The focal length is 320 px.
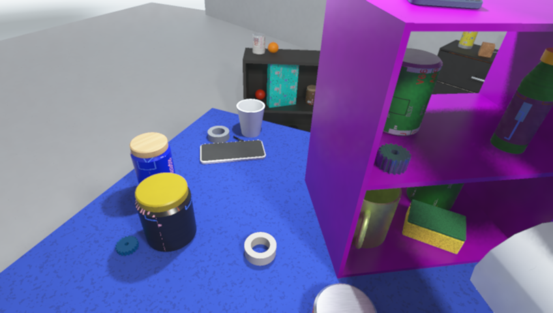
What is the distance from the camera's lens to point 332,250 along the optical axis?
1.668 ft

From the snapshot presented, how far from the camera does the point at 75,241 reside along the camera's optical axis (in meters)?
0.53

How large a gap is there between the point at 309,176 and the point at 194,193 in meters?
0.23

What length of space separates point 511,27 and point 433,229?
34.0cm

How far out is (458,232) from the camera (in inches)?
20.47

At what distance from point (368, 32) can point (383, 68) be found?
56mm

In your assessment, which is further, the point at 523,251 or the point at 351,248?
the point at 351,248

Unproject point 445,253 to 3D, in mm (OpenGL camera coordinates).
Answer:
(283, -163, -533)

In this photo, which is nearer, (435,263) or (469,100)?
(435,263)

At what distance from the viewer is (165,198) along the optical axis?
470 mm

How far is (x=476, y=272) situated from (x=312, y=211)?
32.9 centimetres

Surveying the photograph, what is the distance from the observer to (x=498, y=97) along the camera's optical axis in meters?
0.57

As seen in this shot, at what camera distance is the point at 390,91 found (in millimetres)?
307

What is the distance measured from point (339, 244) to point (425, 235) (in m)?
0.17

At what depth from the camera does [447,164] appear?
1.384ft

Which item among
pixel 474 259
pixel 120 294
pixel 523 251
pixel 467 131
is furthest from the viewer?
pixel 474 259

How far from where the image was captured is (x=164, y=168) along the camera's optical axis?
56.9cm

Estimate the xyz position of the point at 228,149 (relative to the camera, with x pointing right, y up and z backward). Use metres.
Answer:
(-0.113, 0.018, -0.748)

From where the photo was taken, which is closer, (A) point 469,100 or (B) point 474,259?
(B) point 474,259

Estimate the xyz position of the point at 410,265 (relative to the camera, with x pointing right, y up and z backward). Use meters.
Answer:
(0.216, -0.176, -0.511)

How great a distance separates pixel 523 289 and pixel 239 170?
0.53m

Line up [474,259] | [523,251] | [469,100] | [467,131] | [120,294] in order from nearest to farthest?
[523,251], [120,294], [467,131], [474,259], [469,100]

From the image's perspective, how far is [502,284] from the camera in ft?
0.90
